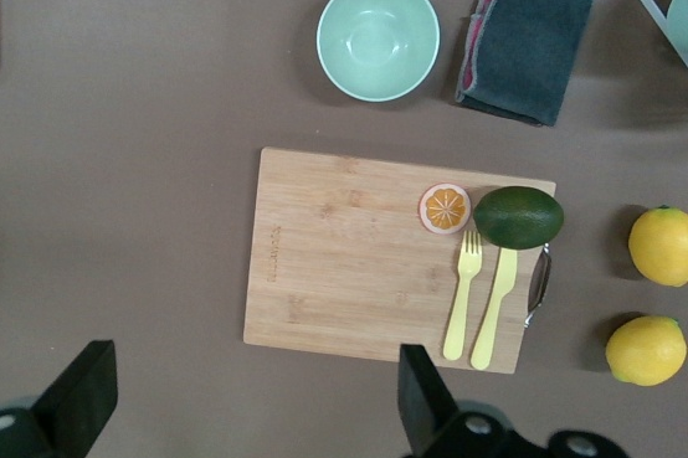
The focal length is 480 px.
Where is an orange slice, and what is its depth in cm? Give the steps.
Location: (443, 209)
Edge pixels: (419, 208), (470, 208)
Apparent span = 470 - 419 = 51 px
Actual span: about 5.6 cm
Depth = focal length * actual span / apparent span = 480 * 5.6 / 51 = 52.7 cm
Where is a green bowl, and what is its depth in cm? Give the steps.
Location: (378, 39)
Edge pixels: (317, 38), (439, 38)
Apparent span = 439 - 317 = 122 px
Actual span: about 12.0 cm
Depth = focal length * actual span / apparent span = 480 * 12.0 / 122 = 47.2 cm
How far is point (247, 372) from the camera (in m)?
0.60
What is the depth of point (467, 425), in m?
0.10
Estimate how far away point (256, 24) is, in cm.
52.4
